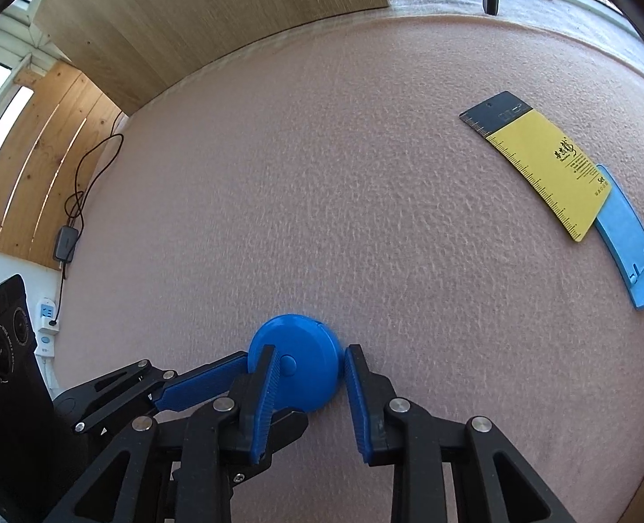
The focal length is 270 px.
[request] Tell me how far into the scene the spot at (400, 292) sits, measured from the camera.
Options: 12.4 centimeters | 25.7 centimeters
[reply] 12.4 centimeters
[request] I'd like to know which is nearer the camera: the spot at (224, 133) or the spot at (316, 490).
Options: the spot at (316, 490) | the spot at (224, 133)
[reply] the spot at (316, 490)
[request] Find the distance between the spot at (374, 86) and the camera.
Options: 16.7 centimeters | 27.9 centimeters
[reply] 16.7 centimeters
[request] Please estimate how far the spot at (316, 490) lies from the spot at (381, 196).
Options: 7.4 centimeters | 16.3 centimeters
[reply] 16.3 centimeters
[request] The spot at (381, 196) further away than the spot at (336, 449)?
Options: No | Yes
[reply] Yes
